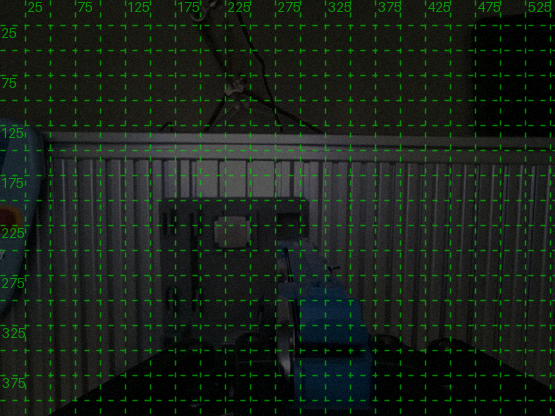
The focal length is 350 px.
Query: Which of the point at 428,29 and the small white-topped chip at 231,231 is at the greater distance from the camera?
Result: the point at 428,29
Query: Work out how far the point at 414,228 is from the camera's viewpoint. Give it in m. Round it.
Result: about 0.48 metres
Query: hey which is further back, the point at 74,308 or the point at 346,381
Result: the point at 74,308
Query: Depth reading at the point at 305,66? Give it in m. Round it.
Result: about 1.26 metres
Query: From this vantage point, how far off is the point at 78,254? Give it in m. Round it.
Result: about 0.48 metres
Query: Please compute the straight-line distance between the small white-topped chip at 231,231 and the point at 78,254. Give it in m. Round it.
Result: about 0.22 metres
